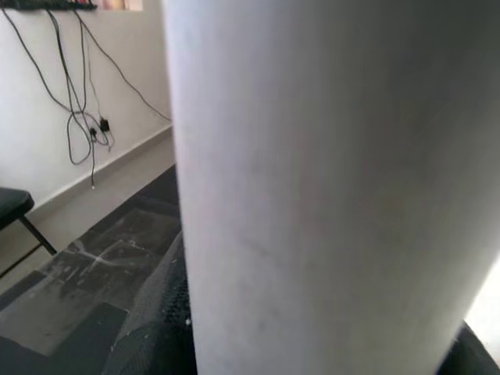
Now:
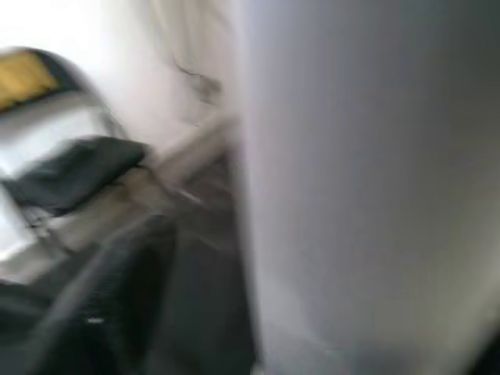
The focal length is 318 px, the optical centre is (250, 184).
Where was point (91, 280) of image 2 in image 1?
out of view
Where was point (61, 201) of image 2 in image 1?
out of view
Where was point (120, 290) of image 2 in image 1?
out of view
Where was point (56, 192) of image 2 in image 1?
out of view
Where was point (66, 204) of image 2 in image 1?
out of view
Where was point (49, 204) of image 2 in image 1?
out of view
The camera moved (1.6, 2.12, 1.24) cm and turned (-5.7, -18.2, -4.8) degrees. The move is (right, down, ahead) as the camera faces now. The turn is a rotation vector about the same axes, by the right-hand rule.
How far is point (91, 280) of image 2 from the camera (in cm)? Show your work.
Match in image 1: out of view, so can't triangulate
Depth ≈ 6.5 cm
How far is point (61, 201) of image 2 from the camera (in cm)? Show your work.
Match in image 1: out of view, so can't triangulate
Depth ≈ 82.6 cm
